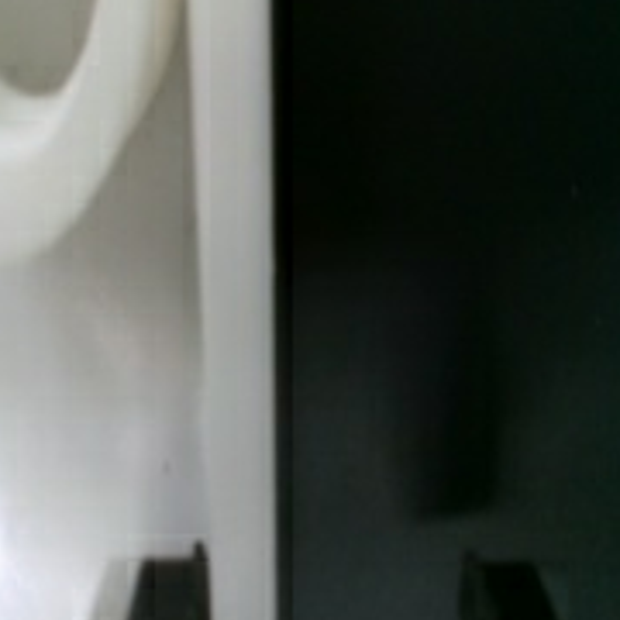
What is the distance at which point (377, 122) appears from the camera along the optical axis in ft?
0.286

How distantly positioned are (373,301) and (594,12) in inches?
1.68

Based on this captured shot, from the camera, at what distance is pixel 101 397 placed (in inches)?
3.64

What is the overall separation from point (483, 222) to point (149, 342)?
0.057m

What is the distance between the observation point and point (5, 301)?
8.8cm

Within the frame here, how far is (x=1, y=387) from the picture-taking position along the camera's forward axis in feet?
0.298

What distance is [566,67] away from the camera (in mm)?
88

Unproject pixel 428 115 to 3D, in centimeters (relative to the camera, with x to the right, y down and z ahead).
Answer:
(1.9, -1.8, 8.8)

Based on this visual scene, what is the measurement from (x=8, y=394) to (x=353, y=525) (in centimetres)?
6.2

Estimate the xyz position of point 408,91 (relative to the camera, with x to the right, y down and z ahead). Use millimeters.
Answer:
(16, -20, 87)

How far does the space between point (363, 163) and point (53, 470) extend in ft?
0.200

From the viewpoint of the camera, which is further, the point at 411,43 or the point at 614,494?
the point at 614,494

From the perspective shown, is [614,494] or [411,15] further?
[614,494]

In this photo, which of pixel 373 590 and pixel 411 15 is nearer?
pixel 411 15

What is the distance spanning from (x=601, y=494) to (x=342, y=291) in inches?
2.19

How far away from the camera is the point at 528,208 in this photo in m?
0.092

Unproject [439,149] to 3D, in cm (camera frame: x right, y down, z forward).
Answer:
(2.1, -1.5, 8.9)

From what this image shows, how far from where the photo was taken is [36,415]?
0.302 ft

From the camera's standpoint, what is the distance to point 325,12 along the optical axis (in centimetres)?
8.3

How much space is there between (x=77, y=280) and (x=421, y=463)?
0.063 meters

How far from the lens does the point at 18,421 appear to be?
0.302 ft
